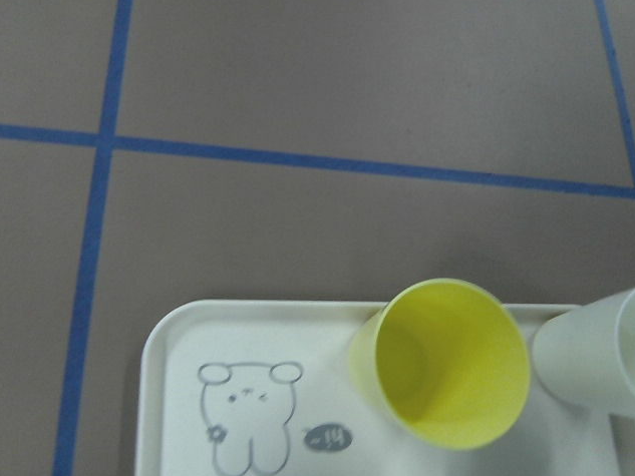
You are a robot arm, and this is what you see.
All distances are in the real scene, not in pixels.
Operator: distance from point [444, 184] to point [83, 59]?
Robot: About 259 mm apart.
Operator: distance from point [95, 137] to point [77, 346]?
Robot: About 128 mm apart.
Operator: distance from point [157, 50] to point [337, 170]?
Robot: About 147 mm apart.
Operator: How far does the camera sit from point [157, 50]?
Robot: Close to 319 mm.
Operator: Does point [337, 170] fall at a range of less than 160 mm from the camera?
Robot: nope
Operator: depth of point [83, 59]
Robot: About 306 mm.
Operator: Looking at this photo, would you say point [182, 49] is nearer to the camera than point [77, 346]?
Robot: nope
